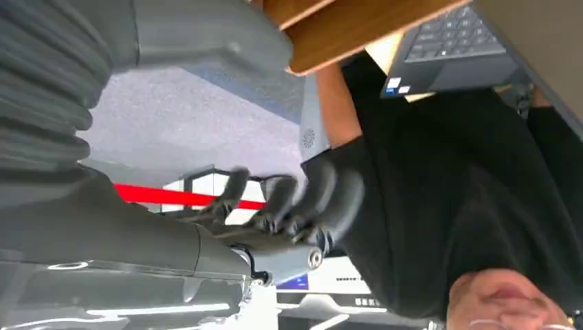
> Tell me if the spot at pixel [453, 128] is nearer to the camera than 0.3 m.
no
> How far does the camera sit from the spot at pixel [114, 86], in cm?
177.7 cm, roughly.
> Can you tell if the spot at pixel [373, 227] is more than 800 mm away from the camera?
no
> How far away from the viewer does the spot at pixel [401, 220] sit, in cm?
Somewhere near 52.7 cm.
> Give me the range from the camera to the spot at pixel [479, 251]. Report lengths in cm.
46.9 cm.
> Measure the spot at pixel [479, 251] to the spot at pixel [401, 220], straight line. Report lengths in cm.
About 12.6 cm, straight-line.
